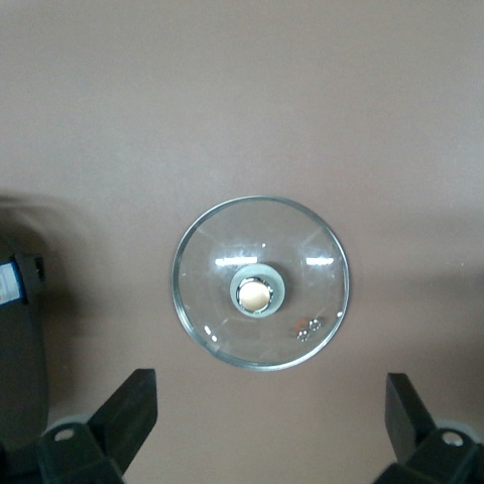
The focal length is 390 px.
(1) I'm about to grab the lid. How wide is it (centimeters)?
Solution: Approx. 23.9 cm
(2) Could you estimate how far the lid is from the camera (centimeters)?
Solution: Approx. 47.3 cm
